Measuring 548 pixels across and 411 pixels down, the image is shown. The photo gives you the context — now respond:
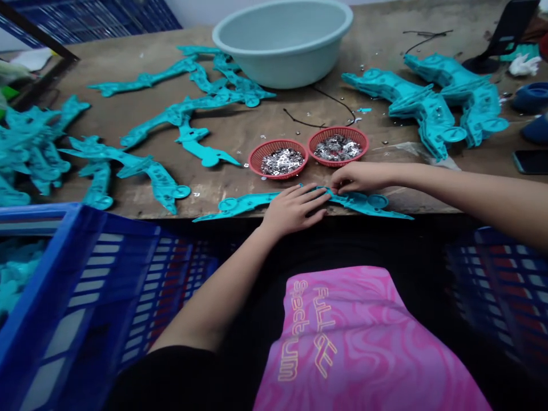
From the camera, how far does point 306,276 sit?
319 millimetres

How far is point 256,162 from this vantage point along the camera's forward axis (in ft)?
1.56

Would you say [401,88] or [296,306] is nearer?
[296,306]

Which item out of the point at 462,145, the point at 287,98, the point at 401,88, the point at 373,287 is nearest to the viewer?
the point at 373,287

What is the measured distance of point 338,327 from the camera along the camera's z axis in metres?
0.21

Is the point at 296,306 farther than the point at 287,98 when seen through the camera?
No

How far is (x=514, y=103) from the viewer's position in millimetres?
323

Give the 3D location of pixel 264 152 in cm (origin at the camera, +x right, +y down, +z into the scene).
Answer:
(-2.0, -17.5, 47.1)

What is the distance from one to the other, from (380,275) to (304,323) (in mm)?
143

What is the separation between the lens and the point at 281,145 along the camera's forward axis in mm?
463

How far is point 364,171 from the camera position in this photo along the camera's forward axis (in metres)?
0.28

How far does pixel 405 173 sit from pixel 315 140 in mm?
276

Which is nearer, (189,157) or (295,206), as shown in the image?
(295,206)

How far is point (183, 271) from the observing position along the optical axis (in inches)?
23.82

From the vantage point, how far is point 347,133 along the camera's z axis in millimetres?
418

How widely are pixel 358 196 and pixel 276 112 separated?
0.42 meters

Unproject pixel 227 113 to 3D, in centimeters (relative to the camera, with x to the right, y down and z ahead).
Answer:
(-13.3, -36.9, 59.6)

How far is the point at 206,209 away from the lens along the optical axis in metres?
0.47

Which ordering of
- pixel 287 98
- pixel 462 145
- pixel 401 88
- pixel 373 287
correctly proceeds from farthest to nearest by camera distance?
pixel 287 98 > pixel 401 88 > pixel 462 145 > pixel 373 287

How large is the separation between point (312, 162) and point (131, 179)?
48.8 centimetres

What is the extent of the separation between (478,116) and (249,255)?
59.2 centimetres

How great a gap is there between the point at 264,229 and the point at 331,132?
34.4cm

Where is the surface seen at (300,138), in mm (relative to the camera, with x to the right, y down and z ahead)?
(71, -233, 479)
